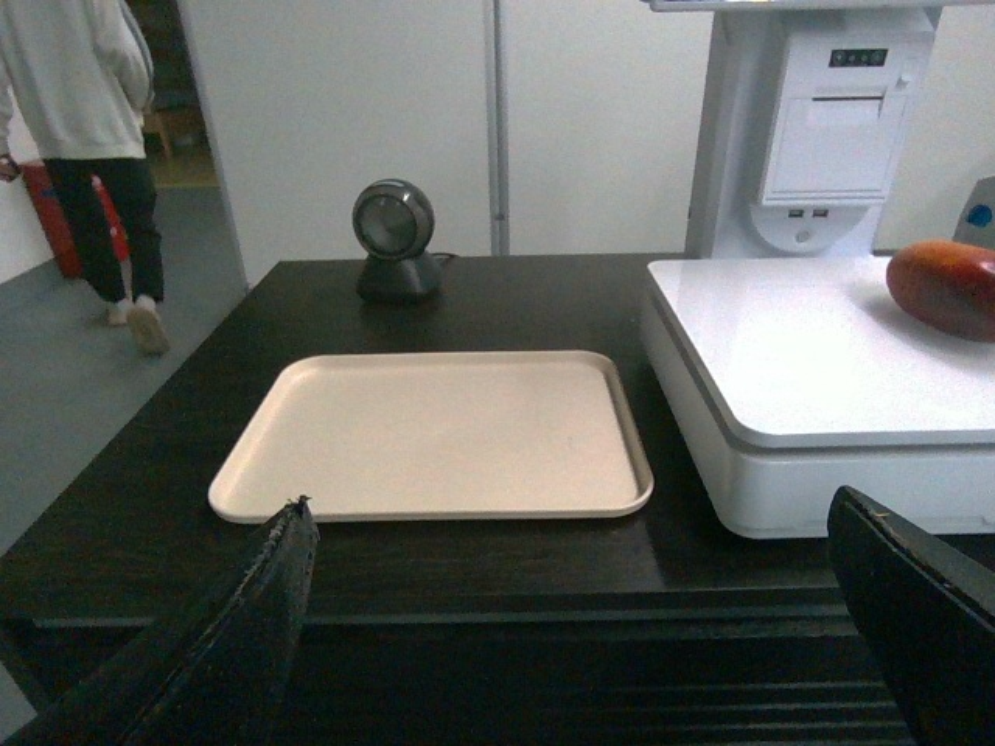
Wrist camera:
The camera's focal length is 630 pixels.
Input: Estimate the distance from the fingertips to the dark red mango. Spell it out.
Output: Seventeen inches
